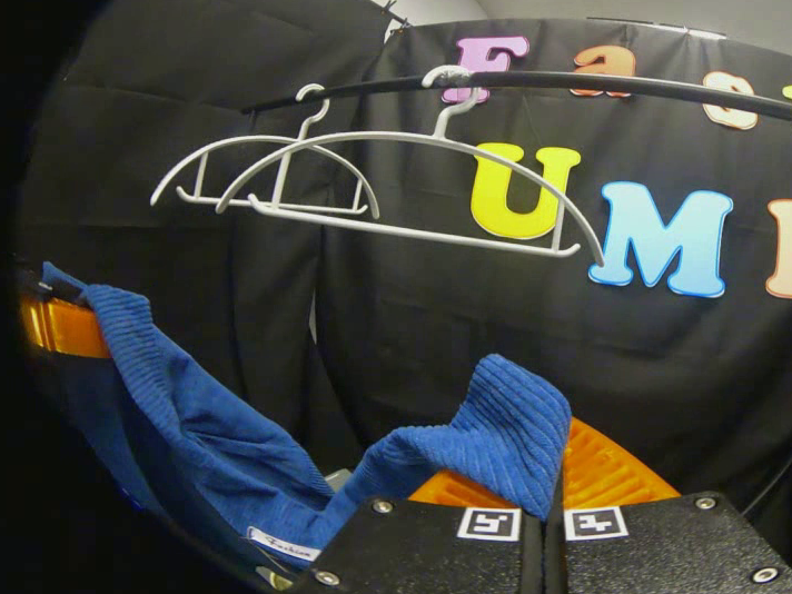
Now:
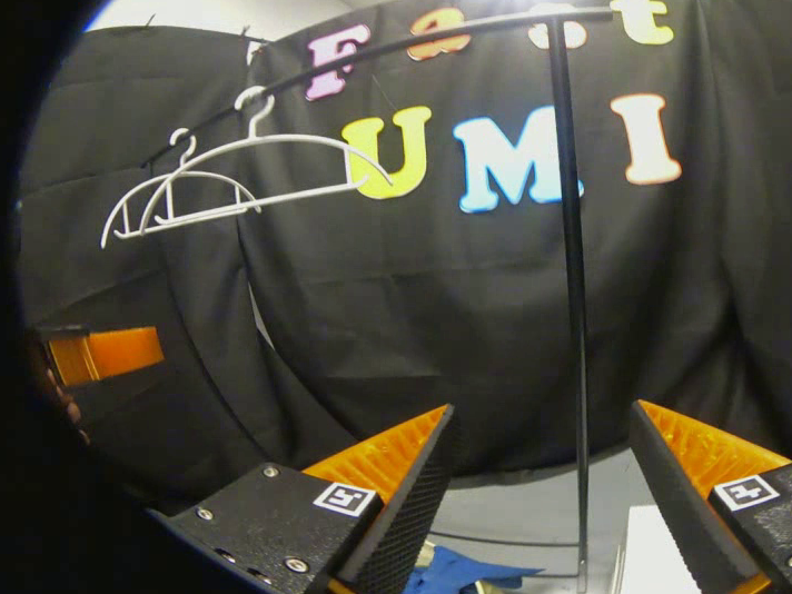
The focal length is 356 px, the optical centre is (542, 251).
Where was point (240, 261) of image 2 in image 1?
[315, 251]
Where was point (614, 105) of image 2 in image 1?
[773, 206]
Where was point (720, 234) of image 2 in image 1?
out of view
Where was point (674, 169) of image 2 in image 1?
out of view
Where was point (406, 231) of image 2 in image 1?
[518, 280]
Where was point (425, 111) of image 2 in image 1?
[574, 156]
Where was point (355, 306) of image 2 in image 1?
[430, 340]
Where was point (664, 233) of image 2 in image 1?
[778, 349]
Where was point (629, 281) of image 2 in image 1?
[730, 389]
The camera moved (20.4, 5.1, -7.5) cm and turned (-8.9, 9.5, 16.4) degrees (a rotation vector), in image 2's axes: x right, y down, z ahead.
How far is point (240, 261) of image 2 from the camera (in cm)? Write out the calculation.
Match in image 1: (315, 251)
Lens distortion: too large to triangulate
Depth: about 105.7 cm
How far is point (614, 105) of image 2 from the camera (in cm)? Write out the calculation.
Match in image 1: (773, 206)
Lens distortion: too large to triangulate
Depth: about 96.8 cm
